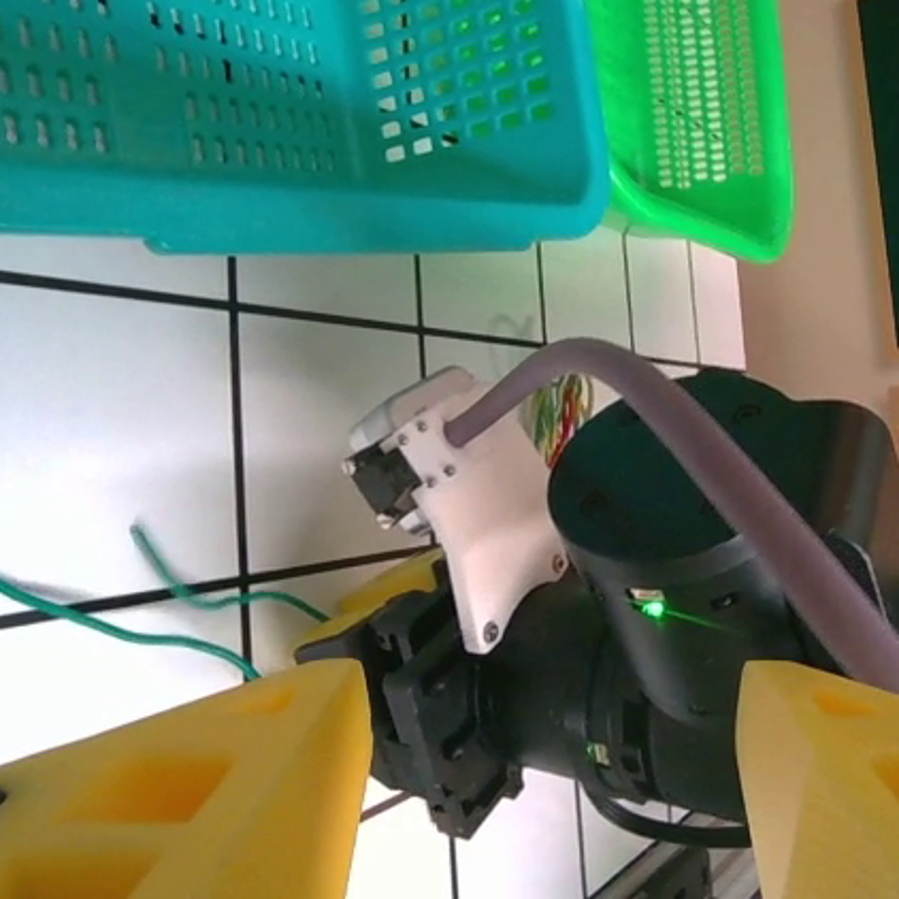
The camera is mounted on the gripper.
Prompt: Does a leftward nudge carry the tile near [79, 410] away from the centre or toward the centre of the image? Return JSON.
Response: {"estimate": "away from the centre"}

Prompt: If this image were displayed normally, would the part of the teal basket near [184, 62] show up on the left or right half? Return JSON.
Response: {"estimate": "left"}

